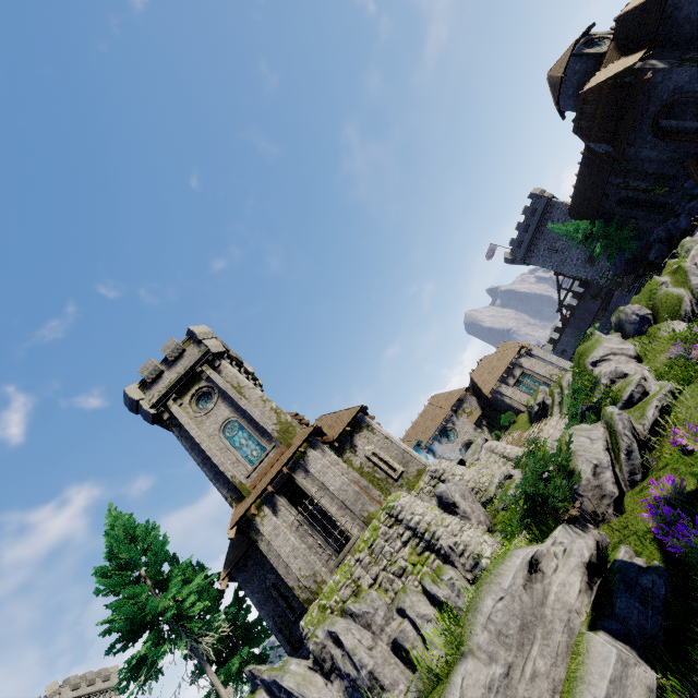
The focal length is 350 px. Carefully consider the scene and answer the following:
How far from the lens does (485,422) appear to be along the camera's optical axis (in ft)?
125

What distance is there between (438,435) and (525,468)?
21719mm

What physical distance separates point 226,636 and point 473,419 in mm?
29133

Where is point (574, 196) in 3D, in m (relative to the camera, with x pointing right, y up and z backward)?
(24.78, 16.74, -38.41)

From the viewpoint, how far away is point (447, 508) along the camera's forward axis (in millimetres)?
15555

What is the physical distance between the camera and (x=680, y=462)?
7902 mm

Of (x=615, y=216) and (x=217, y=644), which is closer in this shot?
(x=217, y=644)

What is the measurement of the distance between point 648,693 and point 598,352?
1474 centimetres

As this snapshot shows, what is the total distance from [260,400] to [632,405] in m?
19.2

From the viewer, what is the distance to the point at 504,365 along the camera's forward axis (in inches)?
1481

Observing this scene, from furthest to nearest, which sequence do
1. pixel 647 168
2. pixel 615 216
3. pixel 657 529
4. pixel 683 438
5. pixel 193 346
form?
pixel 615 216
pixel 647 168
pixel 193 346
pixel 683 438
pixel 657 529

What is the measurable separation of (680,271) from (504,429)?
70.2 ft

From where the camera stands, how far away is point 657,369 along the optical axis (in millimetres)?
14516

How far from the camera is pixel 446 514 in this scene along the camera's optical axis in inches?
608

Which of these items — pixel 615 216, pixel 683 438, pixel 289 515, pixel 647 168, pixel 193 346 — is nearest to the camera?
pixel 683 438

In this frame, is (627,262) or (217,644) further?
(627,262)

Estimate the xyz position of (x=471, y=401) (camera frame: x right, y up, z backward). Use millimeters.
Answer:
(13997, -6034, -39812)

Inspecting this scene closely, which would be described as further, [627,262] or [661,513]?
[627,262]

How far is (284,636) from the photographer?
1816 centimetres

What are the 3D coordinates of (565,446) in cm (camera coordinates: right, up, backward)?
(601, -271, -970)

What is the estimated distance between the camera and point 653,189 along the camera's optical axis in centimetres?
3150

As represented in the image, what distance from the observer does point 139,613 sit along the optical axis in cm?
1617

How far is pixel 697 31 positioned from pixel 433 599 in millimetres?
38031
